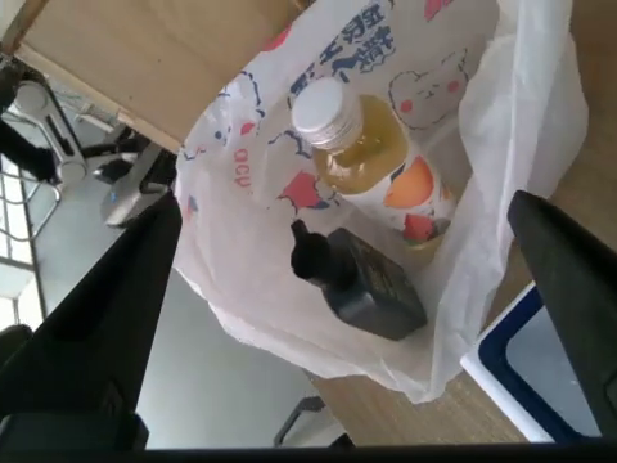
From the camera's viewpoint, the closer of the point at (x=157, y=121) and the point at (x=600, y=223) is the point at (x=600, y=223).
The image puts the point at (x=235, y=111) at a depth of 27.8 cm.
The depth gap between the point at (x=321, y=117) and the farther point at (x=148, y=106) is 35.2 cm.
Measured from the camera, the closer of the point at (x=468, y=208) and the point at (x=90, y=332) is the point at (x=90, y=332).
